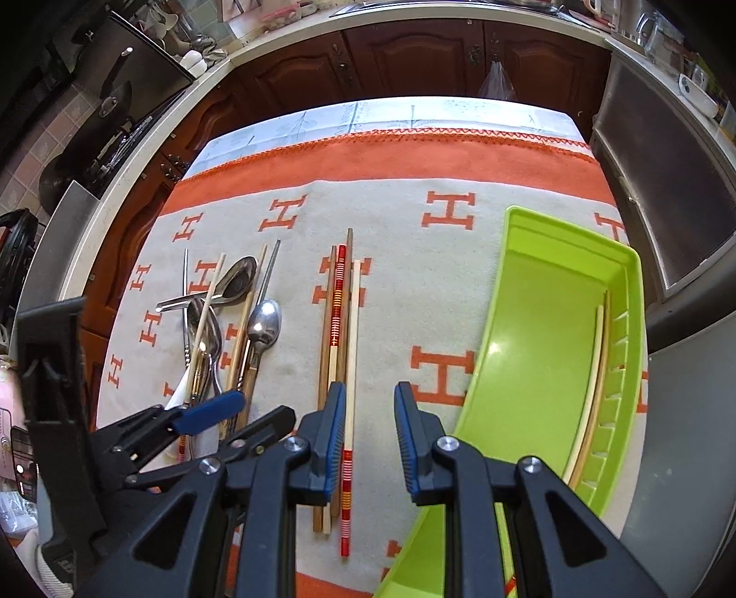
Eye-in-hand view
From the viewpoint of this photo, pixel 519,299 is 19.3 cm away.
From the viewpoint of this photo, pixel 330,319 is 22.1 cm away.
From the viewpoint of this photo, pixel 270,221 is 28.1 cm away.
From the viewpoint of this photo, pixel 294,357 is 22.2 cm away.
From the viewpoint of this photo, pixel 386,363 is 20.3 cm away.
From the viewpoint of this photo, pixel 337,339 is 21.3 cm away.
